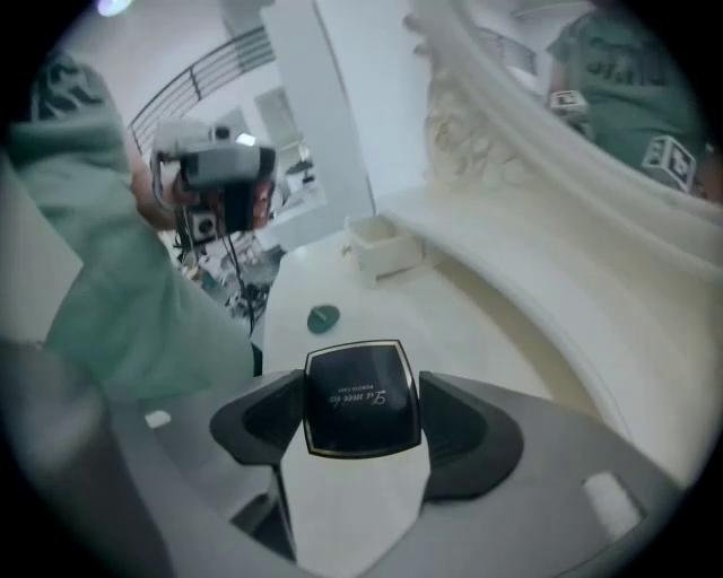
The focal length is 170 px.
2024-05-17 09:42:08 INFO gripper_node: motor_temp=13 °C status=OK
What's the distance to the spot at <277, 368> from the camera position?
21.1 centimeters.
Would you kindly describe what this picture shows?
A gripper holds a black, gold-edged square case over a white table with an ornate mirror, while a person in green holds another device on the left.
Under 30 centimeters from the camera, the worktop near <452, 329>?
Yep.
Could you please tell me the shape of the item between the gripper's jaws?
Square with slightly curved sides
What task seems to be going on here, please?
Picking up or moving a small black case
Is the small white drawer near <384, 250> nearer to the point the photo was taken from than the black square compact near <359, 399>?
Nope.
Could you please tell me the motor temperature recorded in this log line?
The recorded motor temperature is 13 °C.
